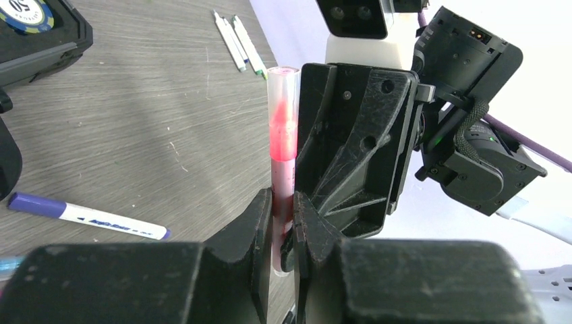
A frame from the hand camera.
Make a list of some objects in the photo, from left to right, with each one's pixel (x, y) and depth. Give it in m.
- purple and white marker: [49, 208], 0.209 m
- white marker: [234, 51], 0.504 m
- white marker: [258, 65], 0.556 m

